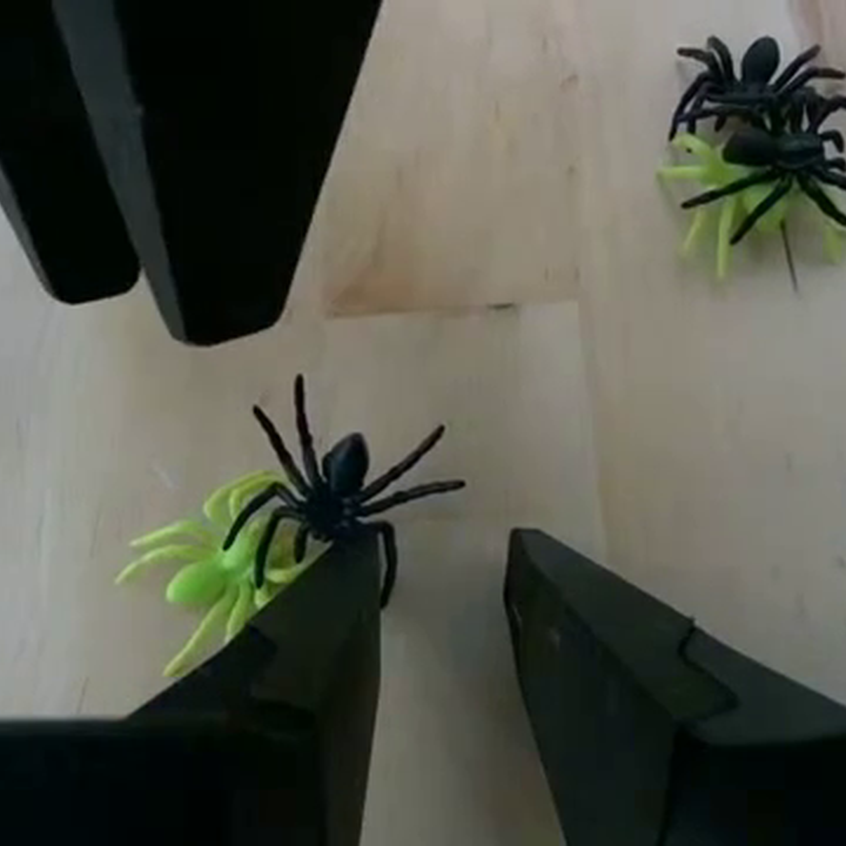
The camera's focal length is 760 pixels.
If the arm must grab whichever item is horizontally nearer the right edge of the image, which does it take, the black spider @ (755, 92) or the small yellow-green spider @ (212, 588)?
the black spider

Would you agree or disagree with calling it a mistake to say the black spider @ (755, 92) is left of the gripper from the camera's view?
agree

When handing tools across in bottom-to-top image order, which of the small yellow-green spider @ (212, 588) or the black spider @ (755, 92) passes over last?
the black spider

